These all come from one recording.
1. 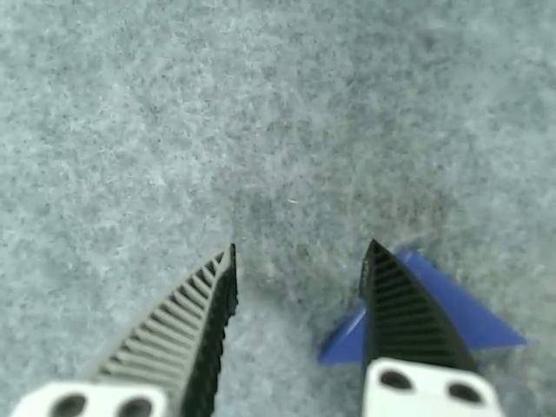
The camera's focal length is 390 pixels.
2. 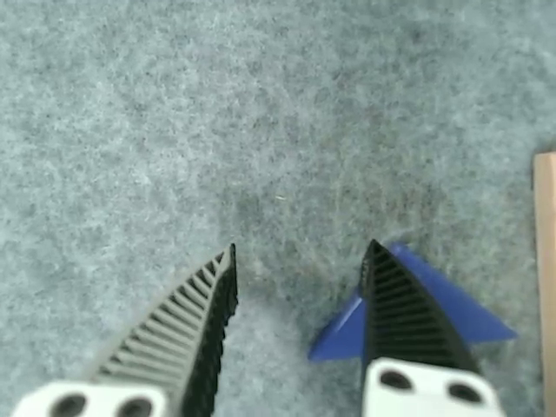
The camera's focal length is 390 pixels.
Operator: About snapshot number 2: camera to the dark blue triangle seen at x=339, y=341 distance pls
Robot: Somewhere near 5.1 inches.
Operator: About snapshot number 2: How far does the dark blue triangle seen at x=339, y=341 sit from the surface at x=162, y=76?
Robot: I'd say 4.2 inches.
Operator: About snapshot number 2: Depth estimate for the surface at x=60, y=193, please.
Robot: I'd say 5.3 inches.
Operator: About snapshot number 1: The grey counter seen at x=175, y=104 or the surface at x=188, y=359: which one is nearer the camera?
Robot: The surface at x=188, y=359 is closer to the camera.
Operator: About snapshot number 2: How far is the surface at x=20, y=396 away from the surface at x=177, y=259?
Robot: ~2.8 inches
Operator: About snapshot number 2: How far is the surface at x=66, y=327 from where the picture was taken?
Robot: It's roughly 5.3 inches from the lens.
